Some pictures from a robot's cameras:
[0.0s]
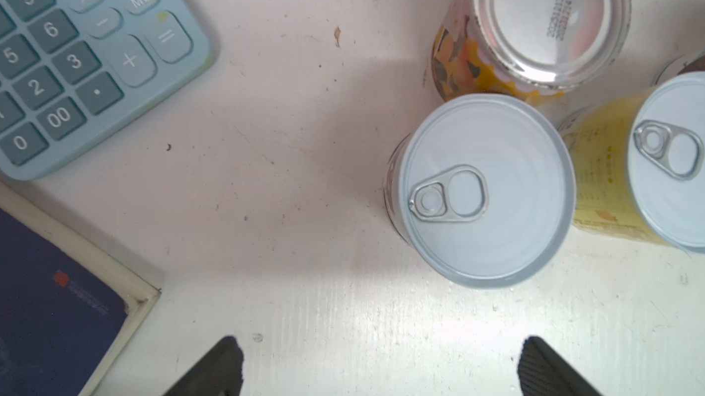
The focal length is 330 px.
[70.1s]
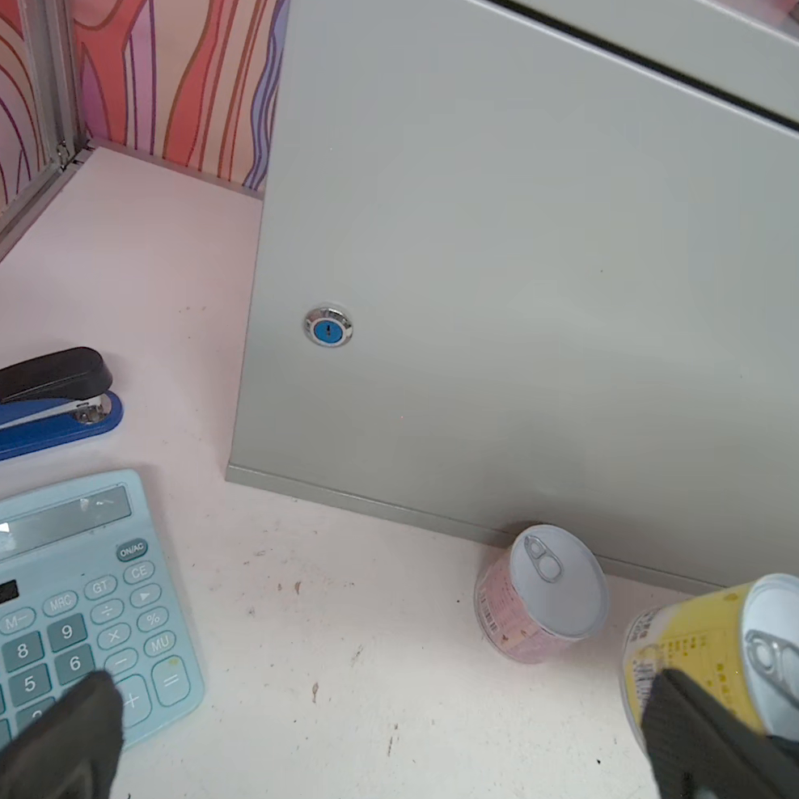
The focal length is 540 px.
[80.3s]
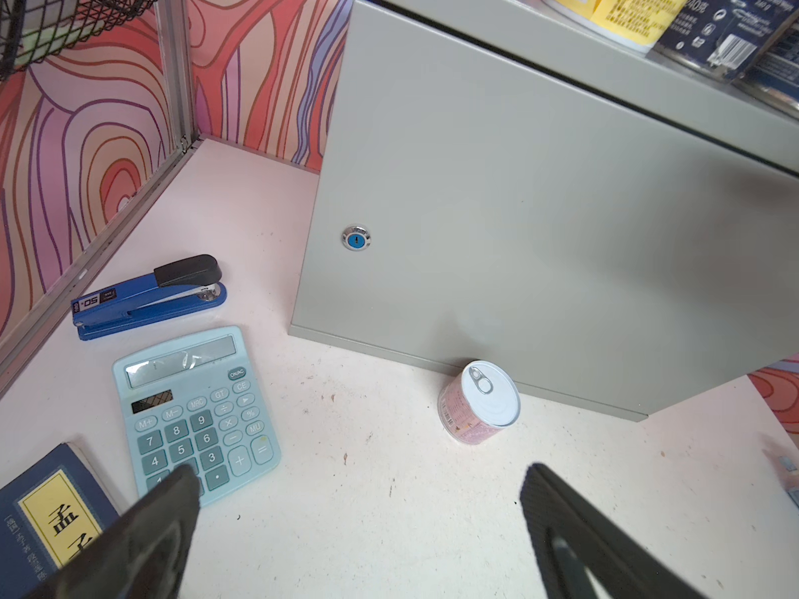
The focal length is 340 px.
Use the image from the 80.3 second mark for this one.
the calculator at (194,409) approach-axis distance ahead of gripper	7 inches
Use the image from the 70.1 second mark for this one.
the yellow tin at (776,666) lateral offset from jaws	6 inches to the right
